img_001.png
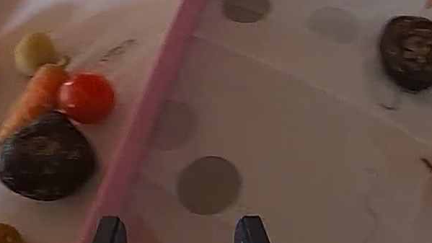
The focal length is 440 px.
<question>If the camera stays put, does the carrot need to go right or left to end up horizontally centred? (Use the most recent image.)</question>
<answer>right</answer>
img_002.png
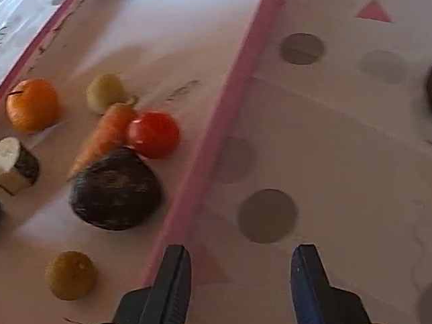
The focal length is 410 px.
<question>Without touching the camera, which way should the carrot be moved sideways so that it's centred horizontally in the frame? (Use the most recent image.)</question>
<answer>right</answer>
